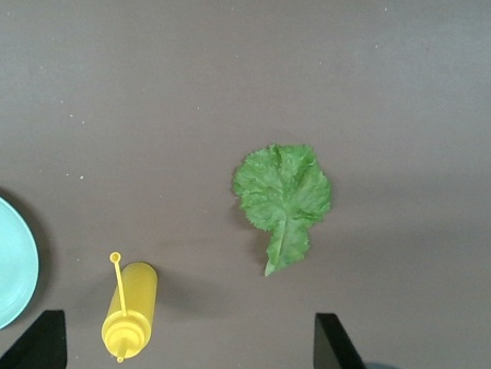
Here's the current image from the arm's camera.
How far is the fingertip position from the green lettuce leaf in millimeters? 379
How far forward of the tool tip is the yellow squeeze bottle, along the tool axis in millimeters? 234
